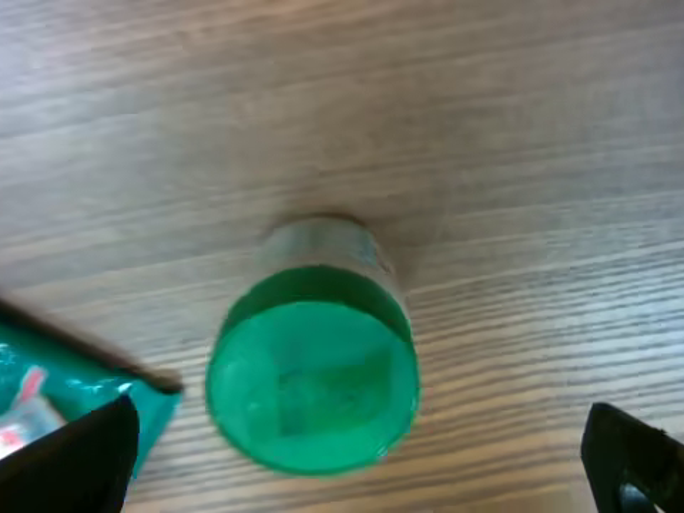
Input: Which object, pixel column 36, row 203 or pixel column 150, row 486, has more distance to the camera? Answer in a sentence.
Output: Pixel column 150, row 486 sits farther back.
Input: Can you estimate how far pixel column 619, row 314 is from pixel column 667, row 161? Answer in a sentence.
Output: That's roughly 7.6cm.
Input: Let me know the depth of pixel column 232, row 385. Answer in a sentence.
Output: It's about 13.8cm away.
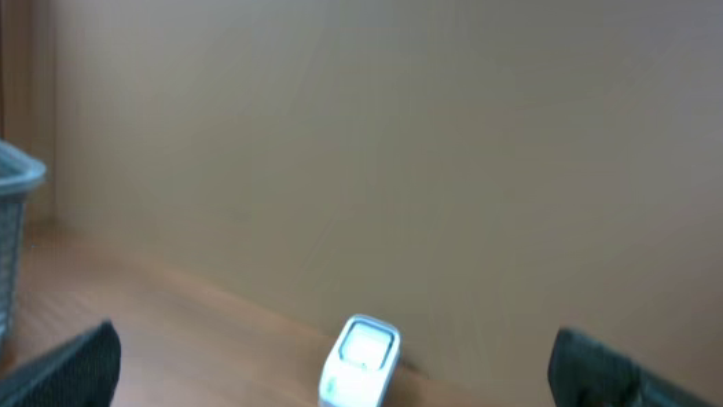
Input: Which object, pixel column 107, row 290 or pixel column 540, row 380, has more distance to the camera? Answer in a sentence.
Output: Pixel column 107, row 290 sits farther back.
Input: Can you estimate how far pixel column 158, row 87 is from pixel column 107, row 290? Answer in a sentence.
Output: That's roughly 40.3cm.
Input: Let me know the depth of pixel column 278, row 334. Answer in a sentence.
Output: It's about 80.6cm away.
